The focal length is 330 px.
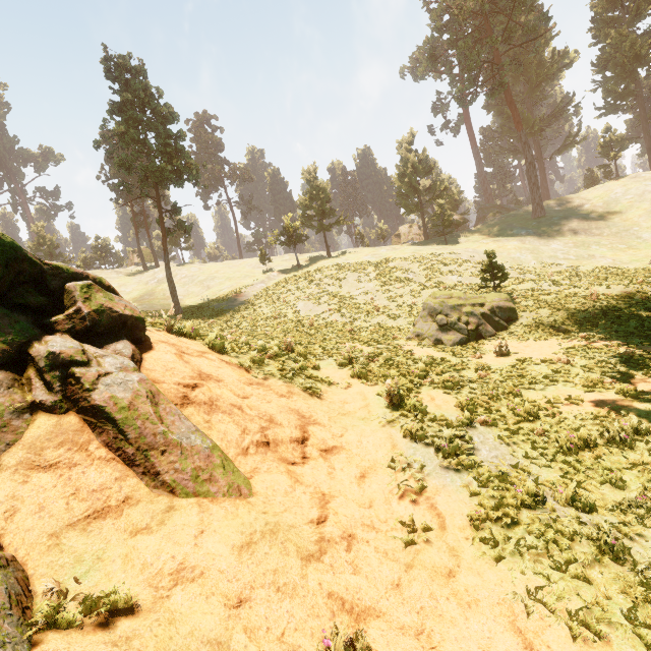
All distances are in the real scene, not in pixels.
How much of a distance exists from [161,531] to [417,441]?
589 centimetres

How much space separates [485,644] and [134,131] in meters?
38.6

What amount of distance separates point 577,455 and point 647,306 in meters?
15.5

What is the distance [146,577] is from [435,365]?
462 inches

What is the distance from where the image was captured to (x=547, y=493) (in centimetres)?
689

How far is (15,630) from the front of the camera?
307 centimetres

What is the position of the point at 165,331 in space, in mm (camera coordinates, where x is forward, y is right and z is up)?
(10062, -4953, -173)

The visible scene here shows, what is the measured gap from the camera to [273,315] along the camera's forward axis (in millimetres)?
28547

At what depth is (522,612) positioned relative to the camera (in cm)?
464

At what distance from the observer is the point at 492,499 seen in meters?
6.57

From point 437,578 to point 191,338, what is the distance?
8796mm

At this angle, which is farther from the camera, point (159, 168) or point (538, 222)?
point (538, 222)

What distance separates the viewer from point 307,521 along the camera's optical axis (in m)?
5.65

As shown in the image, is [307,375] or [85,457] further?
[307,375]

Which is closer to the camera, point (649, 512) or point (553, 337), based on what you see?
point (649, 512)

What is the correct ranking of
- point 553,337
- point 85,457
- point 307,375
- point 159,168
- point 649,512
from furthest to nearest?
1. point 159,168
2. point 553,337
3. point 307,375
4. point 649,512
5. point 85,457

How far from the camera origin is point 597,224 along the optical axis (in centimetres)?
4022

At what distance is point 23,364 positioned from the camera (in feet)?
19.2

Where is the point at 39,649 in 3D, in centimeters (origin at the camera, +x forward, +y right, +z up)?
(301, -265, -300)

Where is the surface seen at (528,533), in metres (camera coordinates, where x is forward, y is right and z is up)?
(5.82, 3.63, -3.72)

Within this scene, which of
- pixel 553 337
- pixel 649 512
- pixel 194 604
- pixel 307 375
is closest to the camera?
pixel 194 604

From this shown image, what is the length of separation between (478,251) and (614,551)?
121ft

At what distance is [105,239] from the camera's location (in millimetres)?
75062
